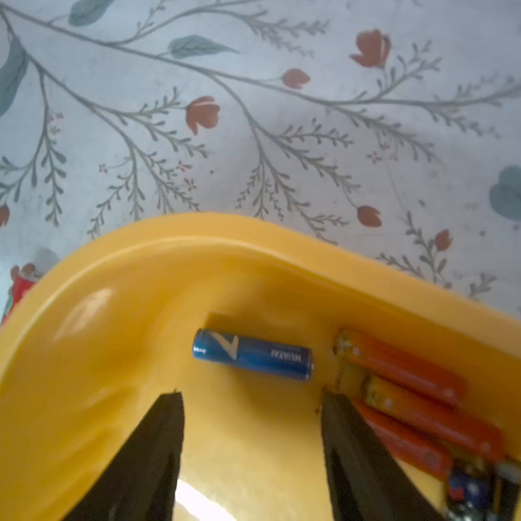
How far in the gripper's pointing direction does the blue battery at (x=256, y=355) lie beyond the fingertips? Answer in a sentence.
Projected onto the approach axis, the distance from the fingertips to the blue battery at (x=256, y=355) comes to 20 mm.
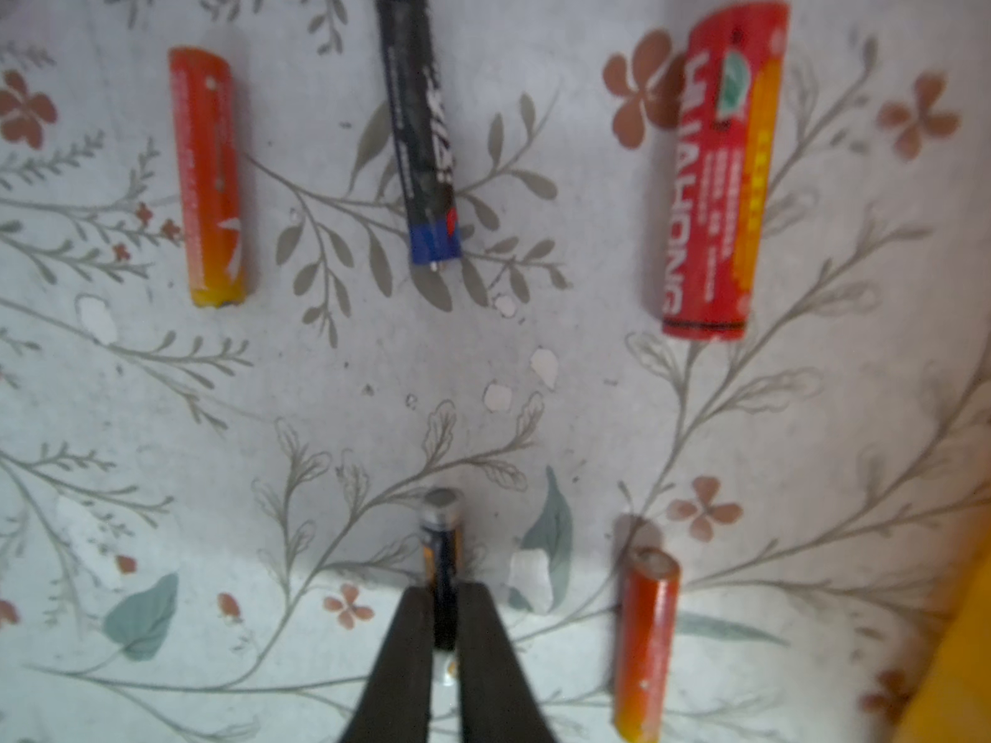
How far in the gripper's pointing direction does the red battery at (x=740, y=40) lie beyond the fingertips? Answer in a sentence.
Projected onto the approach axis, the distance from the fingertips to the red battery at (x=740, y=40) comes to 14 mm.
